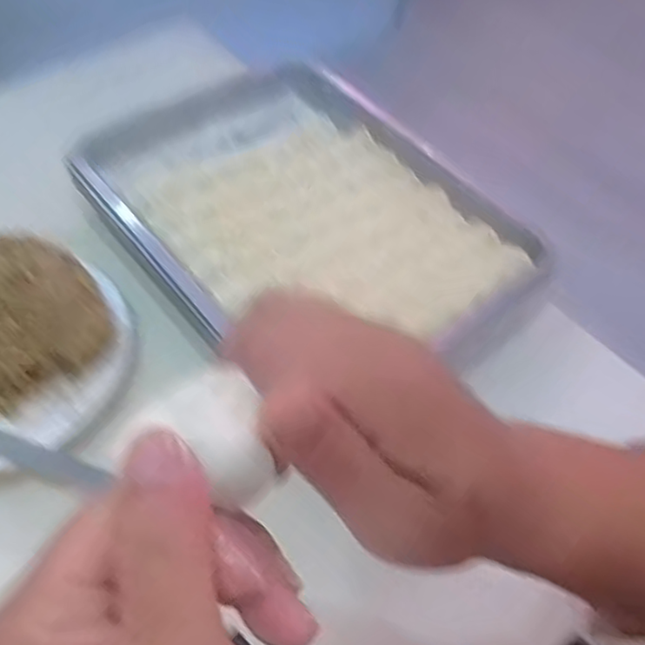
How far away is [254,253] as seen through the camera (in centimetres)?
58.8

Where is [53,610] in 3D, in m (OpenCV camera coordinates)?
(-0.058, 0.063, 0.145)

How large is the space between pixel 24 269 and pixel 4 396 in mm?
98

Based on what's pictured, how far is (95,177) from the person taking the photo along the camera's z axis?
0.609 m

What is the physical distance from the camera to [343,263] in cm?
58.7

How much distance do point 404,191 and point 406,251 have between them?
0.254 ft

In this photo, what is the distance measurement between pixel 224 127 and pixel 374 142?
16.0 cm

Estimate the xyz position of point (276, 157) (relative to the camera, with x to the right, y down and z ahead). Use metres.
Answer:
(-0.044, -0.159, 0.655)

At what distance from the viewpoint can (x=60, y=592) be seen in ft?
0.482

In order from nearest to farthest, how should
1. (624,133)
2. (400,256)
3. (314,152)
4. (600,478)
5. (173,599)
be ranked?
(173,599), (600,478), (400,256), (314,152), (624,133)

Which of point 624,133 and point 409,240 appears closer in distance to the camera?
point 409,240

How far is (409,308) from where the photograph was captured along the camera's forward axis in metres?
0.552

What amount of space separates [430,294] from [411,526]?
1.244 feet

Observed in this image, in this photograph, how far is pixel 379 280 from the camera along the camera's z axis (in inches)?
22.57

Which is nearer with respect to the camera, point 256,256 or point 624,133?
point 256,256

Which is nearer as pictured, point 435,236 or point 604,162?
point 435,236

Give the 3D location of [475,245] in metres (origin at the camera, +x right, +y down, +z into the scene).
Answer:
(0.131, -0.066, 0.584)

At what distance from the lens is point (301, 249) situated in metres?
0.596

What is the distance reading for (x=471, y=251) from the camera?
577mm

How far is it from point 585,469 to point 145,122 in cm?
59.9

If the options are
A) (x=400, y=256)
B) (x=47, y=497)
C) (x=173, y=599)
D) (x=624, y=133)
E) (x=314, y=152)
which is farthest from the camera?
(x=624, y=133)

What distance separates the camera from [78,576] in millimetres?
149

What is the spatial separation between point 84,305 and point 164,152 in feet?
0.712
